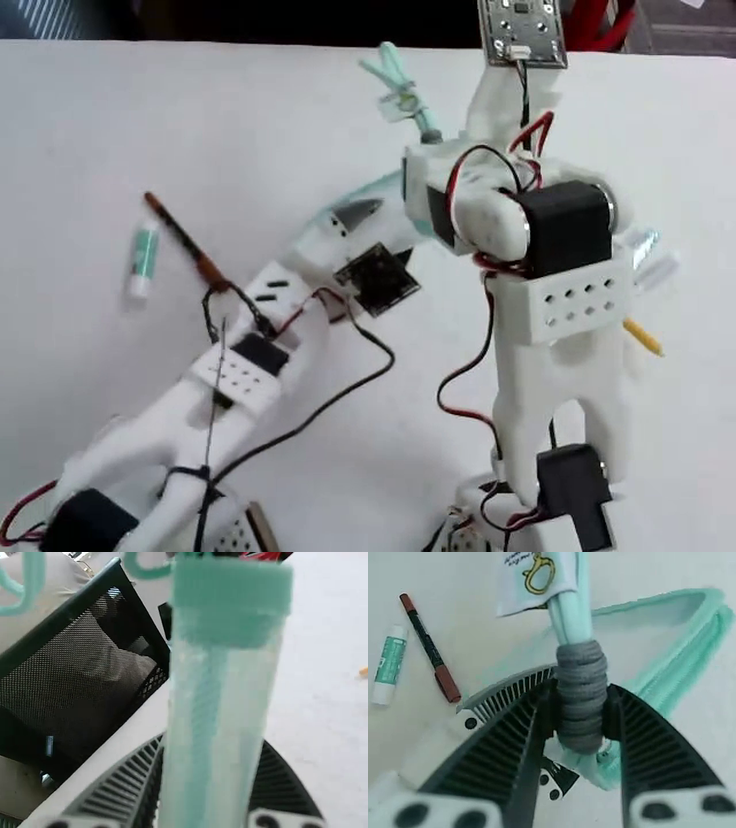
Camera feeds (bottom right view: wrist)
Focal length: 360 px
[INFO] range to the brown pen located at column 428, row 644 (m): 0.362
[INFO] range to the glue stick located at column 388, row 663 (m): 0.354
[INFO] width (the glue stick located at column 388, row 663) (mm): 22
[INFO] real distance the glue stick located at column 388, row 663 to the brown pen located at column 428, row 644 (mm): 40
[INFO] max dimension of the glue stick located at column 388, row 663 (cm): 8.1
